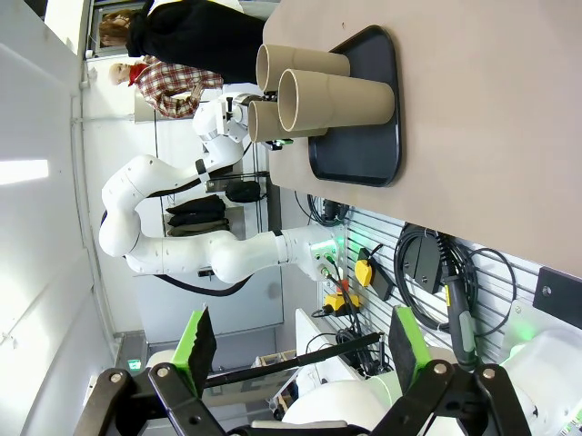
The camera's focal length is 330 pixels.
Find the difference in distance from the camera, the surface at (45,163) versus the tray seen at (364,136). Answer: 1.969 m
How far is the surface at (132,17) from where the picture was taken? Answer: 1.590 m
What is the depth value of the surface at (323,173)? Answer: 0.716 m
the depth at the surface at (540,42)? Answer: 0.210 m
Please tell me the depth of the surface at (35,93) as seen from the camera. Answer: 2.231 m
